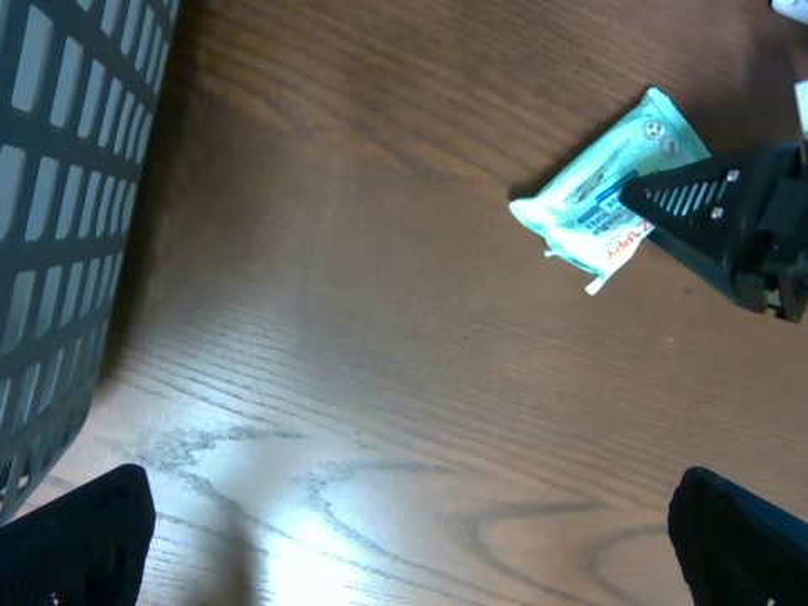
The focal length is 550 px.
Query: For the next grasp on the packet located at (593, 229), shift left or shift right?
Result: right
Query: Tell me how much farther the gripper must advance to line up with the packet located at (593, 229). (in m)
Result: 0.257 metres
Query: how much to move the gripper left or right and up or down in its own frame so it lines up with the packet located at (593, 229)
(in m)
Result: right 0.117 metres / down 0.036 metres
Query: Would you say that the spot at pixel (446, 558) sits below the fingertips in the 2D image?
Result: yes
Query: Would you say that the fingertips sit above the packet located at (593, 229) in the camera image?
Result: no
